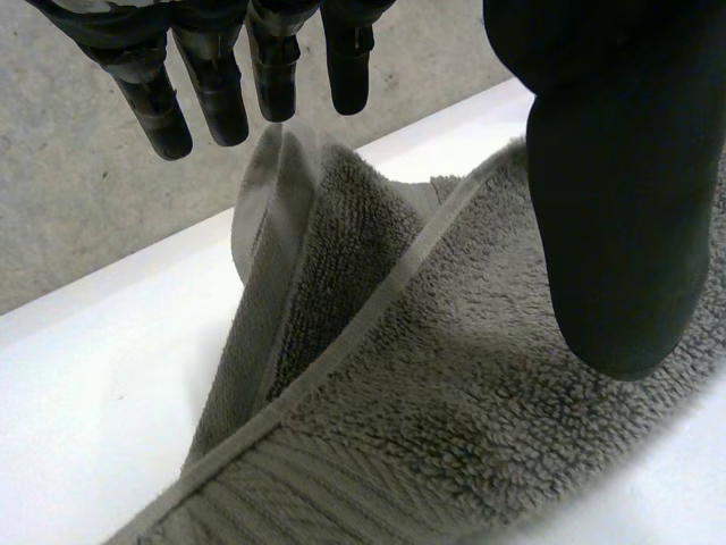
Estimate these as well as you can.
The spot at 424,100 to the spot at 504,82, how far, in mm? A rough figure will do.
Answer: 166 millimeters
The spot at 98,262 to the spot at 479,99, how far, in mm? A rough figure will do.
Answer: 610 millimeters
The spot at 13,141 to the spot at 376,51, how far, in mm? A rough figure will do.
Answer: 476 millimeters
Please report the distance between the lens and the spot at 424,100. Report lengths in mm. A rough figure will do.
Answer: 714 millimeters
which is deeper the spot at 479,99 or the spot at 13,141
Answer: the spot at 479,99
